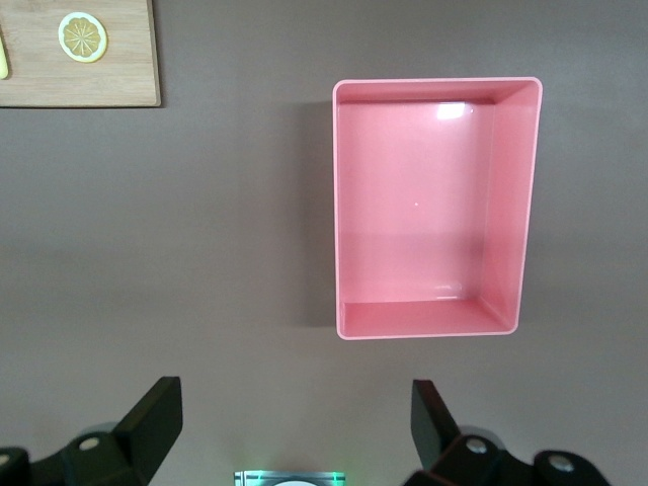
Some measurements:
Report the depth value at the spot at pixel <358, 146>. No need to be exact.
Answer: 0.55 metres
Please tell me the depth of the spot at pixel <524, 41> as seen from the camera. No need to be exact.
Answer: 0.52 metres
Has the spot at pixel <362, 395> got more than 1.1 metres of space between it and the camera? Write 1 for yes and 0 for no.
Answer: 0
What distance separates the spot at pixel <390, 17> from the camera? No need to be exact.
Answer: 0.51 metres
